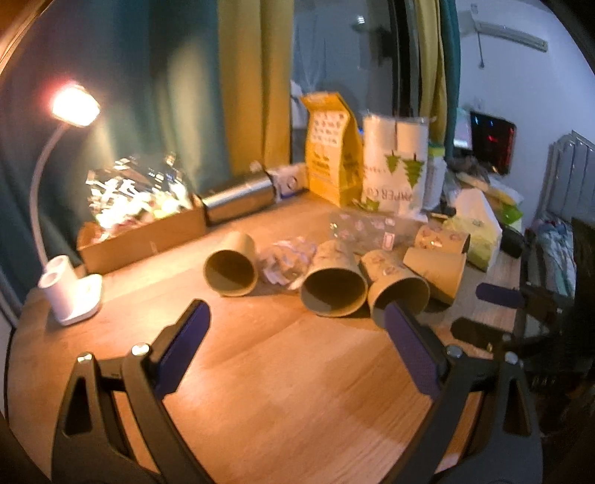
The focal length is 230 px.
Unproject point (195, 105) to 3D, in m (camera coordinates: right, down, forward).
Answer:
(-0.185, -0.254, 0.340)

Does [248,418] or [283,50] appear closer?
[248,418]

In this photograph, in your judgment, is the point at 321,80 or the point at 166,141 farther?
the point at 321,80

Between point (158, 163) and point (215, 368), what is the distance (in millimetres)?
401

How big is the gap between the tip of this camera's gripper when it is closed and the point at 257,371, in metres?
0.12

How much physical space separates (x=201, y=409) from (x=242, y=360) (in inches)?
2.72

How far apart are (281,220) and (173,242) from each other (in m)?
0.22

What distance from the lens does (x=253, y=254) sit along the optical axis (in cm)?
28.7

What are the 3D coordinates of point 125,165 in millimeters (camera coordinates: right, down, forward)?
(-326, -148, 332)

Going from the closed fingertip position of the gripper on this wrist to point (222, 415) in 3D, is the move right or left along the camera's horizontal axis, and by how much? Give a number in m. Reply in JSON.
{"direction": "left", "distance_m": 0.065}

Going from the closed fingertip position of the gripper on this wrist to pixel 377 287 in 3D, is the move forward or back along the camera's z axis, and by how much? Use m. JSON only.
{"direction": "forward", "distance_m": 0.086}

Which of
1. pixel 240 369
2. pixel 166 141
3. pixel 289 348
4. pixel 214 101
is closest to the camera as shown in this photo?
pixel 240 369

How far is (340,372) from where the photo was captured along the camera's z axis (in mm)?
194

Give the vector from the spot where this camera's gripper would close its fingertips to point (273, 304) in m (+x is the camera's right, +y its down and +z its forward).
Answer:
(-0.027, 0.042, 0.145)

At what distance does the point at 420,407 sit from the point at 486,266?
11.07 inches

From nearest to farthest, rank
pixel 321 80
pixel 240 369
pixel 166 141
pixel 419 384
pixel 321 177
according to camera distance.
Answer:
1. pixel 419 384
2. pixel 240 369
3. pixel 166 141
4. pixel 321 177
5. pixel 321 80

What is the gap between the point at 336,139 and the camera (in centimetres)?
45.6

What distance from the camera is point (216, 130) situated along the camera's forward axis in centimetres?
38.9

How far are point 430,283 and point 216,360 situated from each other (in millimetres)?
261

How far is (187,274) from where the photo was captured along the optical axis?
1.049 ft

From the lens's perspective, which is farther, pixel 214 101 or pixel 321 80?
pixel 321 80

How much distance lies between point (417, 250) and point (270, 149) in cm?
40.0

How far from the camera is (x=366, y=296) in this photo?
0.23m

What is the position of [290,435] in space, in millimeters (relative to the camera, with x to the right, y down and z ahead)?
(-4, 160, 140)

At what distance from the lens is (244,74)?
0.35 m

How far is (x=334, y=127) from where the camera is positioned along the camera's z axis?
45.7cm

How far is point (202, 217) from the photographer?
1.314 feet
